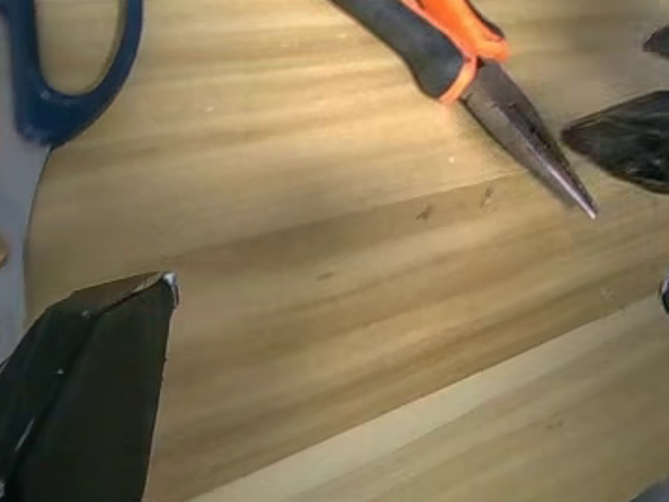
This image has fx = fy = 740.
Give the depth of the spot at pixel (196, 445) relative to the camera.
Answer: 7.0 inches
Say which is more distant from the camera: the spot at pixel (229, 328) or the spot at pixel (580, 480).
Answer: the spot at pixel (580, 480)
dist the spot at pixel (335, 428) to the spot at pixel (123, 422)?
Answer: 4.6 inches
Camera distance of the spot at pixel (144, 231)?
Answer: 7.5 inches
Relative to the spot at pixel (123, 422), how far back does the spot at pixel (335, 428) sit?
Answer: 4.4 inches
